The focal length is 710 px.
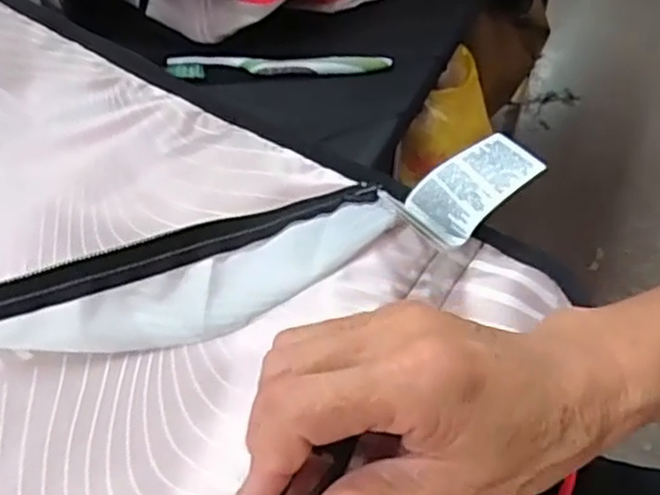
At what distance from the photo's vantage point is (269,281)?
330 millimetres

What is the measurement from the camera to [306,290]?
0.328m

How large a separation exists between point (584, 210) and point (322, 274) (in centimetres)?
135.6

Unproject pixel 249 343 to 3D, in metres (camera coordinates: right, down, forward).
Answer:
(-0.035, 0.041, 0.305)

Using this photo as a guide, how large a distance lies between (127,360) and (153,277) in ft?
0.124

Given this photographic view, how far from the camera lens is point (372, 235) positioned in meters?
0.356

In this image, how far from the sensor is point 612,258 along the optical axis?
1456mm

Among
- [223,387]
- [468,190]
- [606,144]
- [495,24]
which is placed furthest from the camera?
[606,144]

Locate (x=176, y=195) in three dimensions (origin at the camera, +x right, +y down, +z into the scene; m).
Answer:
(-0.084, -0.028, 0.388)

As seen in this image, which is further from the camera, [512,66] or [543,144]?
[543,144]

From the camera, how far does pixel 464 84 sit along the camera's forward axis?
0.857 meters

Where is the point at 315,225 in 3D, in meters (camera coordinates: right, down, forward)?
(-0.008, -0.011, 0.354)

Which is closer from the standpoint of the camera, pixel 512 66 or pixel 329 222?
pixel 329 222

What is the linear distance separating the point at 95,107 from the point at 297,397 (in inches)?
10.51

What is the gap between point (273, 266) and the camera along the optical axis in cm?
33.5

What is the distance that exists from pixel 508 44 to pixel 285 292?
0.982 meters

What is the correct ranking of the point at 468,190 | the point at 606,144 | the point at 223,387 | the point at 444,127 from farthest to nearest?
1. the point at 606,144
2. the point at 444,127
3. the point at 468,190
4. the point at 223,387

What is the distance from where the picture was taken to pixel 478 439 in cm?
22.0

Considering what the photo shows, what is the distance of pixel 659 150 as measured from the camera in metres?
1.697

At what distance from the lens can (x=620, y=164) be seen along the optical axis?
168.3 cm

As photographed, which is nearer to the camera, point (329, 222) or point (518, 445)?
point (518, 445)

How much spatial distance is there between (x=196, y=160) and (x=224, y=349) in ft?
0.431

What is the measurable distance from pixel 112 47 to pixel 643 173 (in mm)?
1497
